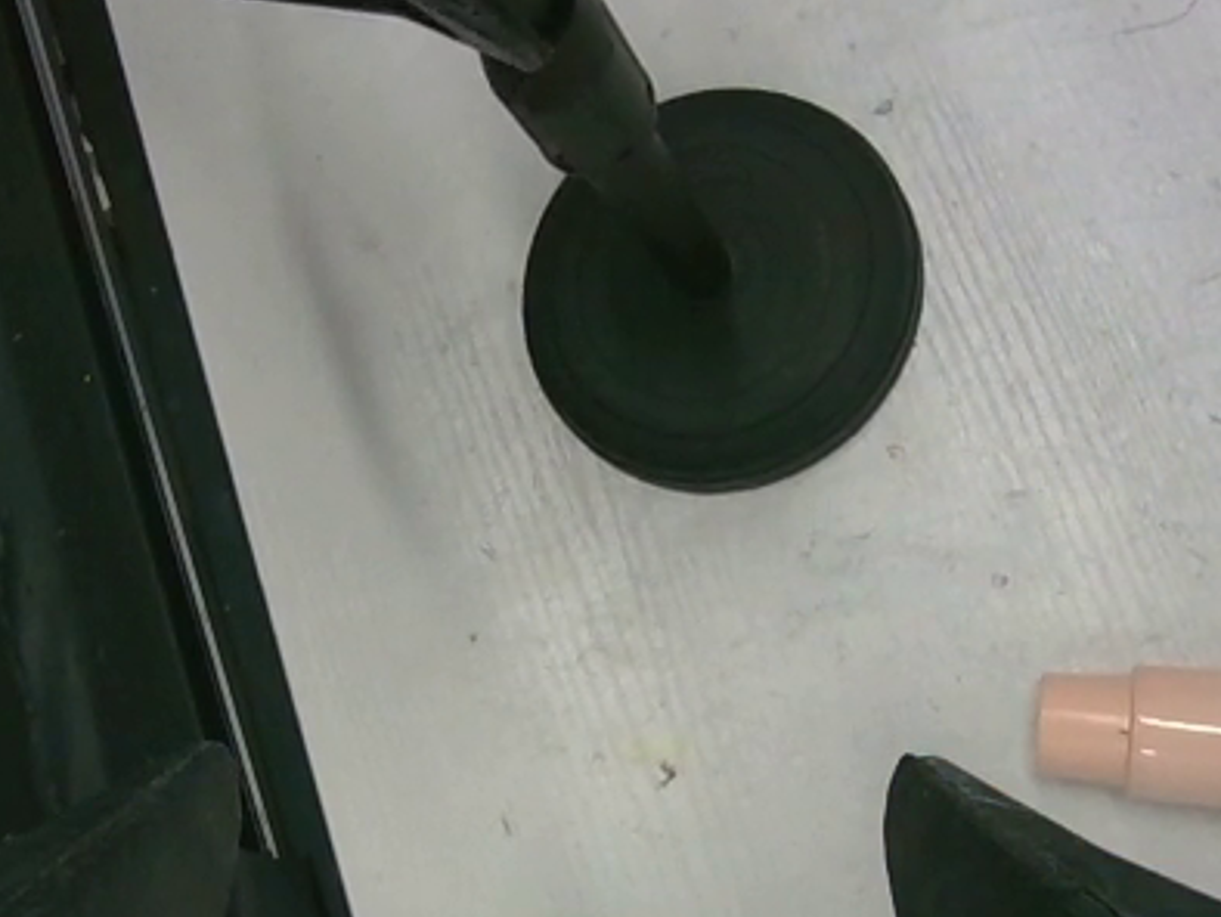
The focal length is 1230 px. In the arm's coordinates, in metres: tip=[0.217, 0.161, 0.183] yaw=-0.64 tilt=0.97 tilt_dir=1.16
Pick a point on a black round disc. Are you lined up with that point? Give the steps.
Black round disc: pixel (701, 394)
Spot straight below the gripper: (786, 742)
Error right in the picture ≈ -0.020 m
Error up in the picture ≈ 0.092 m
Picture right, in the arm's axes = (cos(yaw), sin(yaw)) = (cos(-0.64), sin(-0.64)) = (0.802, -0.597)
Picture up, in the arm's axes = (-sin(yaw), cos(yaw)) = (0.597, 0.802)
Move = error right × picture right + error up × picture up = -0.020 × (0.802, -0.597) + 0.092 × (0.597, 0.802) = (0.039, 0.086) m
New position = tip + move = (0.217, 0.161) + (0.039, 0.086) = (0.256, 0.247) m
Distance to move = √(0.039² + 0.086²) = 0.094 m
Lined up (within 0.02 m)? 0.094 ≥ 0.02, so no
